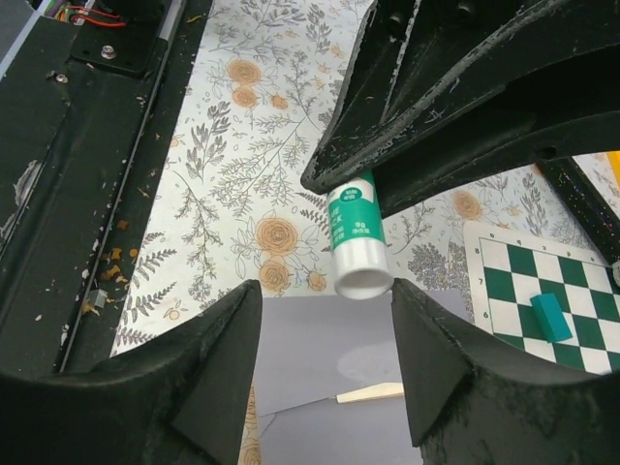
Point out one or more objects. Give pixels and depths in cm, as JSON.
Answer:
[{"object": "letter", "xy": [373, 392], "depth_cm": 34.7}, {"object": "light grey envelope", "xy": [329, 349], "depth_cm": 35.7}]

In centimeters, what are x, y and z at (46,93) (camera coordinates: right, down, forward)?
(-24.4, -12.9, 39.7)

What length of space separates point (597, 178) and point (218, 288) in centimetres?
56.6

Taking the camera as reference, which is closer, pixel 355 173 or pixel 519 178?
pixel 355 173

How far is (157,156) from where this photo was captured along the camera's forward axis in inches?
15.96

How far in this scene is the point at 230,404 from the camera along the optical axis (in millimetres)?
102

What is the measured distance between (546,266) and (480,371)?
18.89 inches

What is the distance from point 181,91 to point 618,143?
1.362 feet

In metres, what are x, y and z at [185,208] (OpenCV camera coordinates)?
(-0.112, -0.021, 0.385)

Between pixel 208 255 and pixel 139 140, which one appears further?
pixel 139 140

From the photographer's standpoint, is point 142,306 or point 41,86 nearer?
point 142,306

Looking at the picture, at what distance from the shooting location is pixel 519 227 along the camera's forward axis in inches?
19.55

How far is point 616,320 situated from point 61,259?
1.884ft

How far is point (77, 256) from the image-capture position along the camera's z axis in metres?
0.34

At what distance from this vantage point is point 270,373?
1.090 ft

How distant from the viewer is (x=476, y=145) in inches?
5.98

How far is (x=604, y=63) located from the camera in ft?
0.43

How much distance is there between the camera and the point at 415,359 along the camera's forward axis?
0.11 metres
